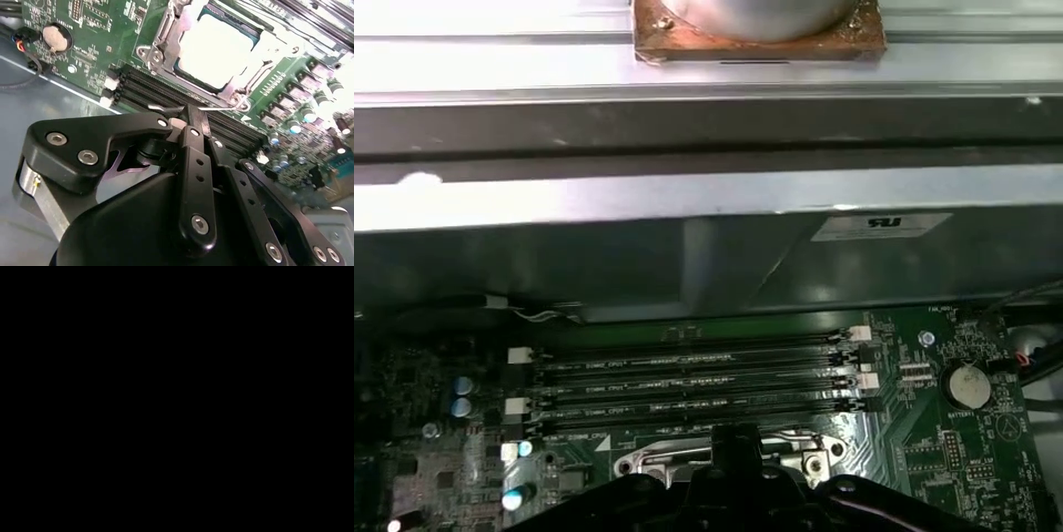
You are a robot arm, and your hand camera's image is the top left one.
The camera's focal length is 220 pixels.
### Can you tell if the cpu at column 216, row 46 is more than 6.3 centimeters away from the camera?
Yes

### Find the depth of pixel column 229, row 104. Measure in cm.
~18.7 centimeters

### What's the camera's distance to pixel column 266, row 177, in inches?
~4.7 inches

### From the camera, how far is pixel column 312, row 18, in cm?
~13.3 centimeters

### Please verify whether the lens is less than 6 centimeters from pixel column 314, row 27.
No

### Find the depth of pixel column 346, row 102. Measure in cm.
~16.6 centimeters

